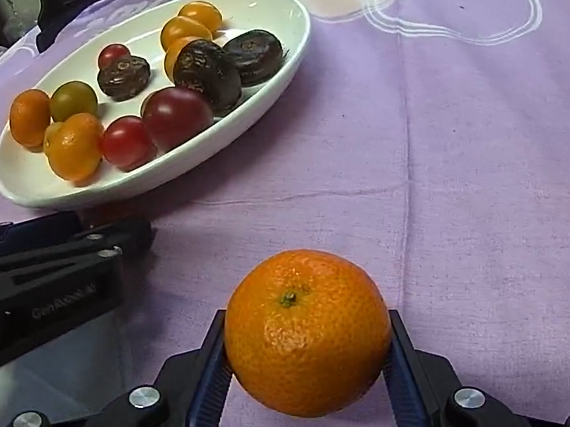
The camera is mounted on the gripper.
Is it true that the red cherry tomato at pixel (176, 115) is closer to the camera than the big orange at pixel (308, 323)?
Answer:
no
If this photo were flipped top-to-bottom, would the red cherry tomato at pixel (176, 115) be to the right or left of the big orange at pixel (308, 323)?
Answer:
left
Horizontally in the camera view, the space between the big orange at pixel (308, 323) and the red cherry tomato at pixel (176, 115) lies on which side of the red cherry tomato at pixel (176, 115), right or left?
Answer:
right
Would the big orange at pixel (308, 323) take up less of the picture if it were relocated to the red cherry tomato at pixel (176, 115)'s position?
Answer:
yes
